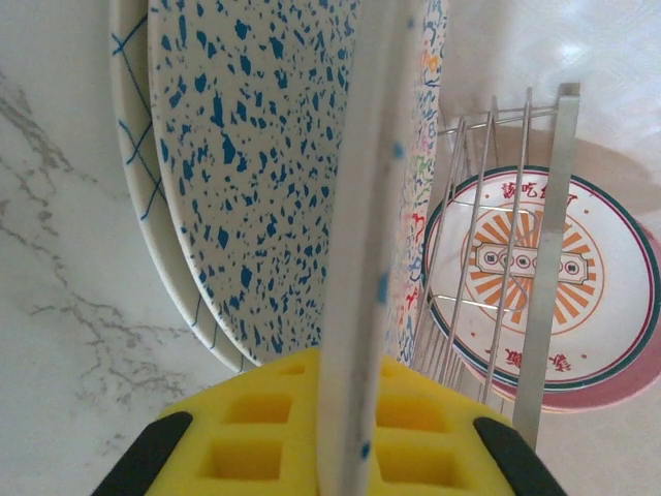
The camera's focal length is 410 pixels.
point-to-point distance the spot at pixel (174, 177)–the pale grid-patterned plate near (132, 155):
0.011 m.
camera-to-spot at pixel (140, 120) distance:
0.097 m.
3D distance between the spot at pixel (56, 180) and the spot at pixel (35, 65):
0.025 m.
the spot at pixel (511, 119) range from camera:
0.353 m.
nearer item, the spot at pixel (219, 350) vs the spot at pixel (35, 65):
The spot at pixel (35, 65).
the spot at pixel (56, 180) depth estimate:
0.096 m.
